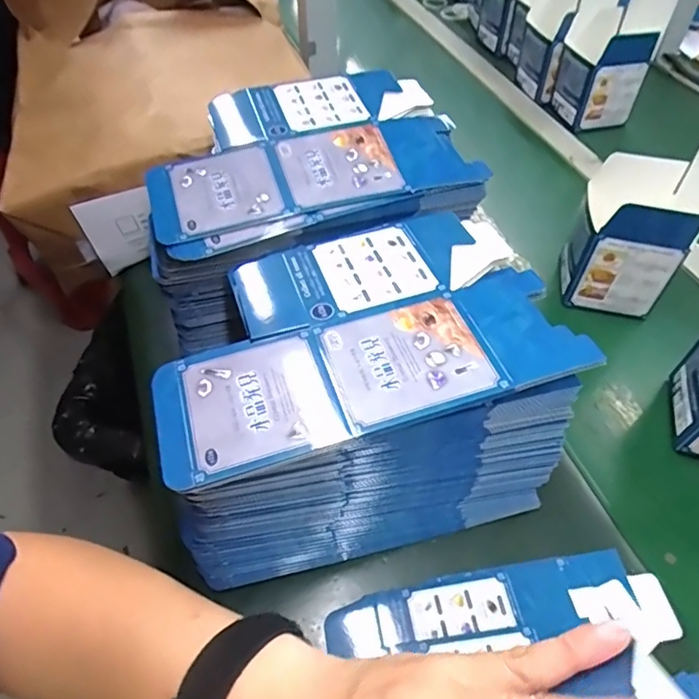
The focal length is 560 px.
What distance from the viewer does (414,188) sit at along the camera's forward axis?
409mm

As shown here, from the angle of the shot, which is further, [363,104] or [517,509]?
[363,104]

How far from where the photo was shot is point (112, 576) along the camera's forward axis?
27.4 centimetres

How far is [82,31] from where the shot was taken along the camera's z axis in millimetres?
659

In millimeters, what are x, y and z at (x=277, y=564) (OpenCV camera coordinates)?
(-49, 145, 376)

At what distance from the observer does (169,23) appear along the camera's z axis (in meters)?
0.690

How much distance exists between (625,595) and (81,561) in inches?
13.33

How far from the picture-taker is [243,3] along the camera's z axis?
2.297 ft

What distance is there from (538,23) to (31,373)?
128.3 centimetres

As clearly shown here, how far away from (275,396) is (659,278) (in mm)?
387

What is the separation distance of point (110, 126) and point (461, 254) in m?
0.388

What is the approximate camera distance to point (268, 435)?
0.944 feet

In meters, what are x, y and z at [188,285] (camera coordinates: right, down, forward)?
(-0.123, -0.049, 0.423)

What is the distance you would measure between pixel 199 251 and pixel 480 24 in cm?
78.0

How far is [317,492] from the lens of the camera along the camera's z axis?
352mm

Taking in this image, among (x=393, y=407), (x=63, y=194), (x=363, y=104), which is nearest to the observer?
(x=393, y=407)

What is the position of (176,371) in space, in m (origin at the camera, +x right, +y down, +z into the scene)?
(-0.099, 0.013, 0.318)

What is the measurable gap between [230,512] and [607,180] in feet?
1.457

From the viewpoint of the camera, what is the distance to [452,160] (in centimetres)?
42.5

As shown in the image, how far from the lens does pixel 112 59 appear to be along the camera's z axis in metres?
0.591

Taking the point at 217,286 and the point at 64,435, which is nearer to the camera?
the point at 217,286

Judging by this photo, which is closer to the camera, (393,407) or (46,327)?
(393,407)

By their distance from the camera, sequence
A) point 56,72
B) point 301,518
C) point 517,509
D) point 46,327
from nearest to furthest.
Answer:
point 301,518 → point 517,509 → point 56,72 → point 46,327
